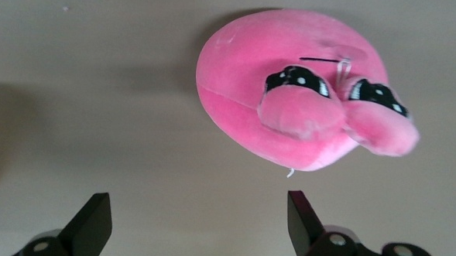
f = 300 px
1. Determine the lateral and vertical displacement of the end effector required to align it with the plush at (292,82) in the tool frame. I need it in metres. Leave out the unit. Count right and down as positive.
[0.059, -0.058]
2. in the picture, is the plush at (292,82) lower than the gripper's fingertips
no
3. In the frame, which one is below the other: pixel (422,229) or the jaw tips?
pixel (422,229)
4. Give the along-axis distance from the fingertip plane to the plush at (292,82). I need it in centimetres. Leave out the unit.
4.1
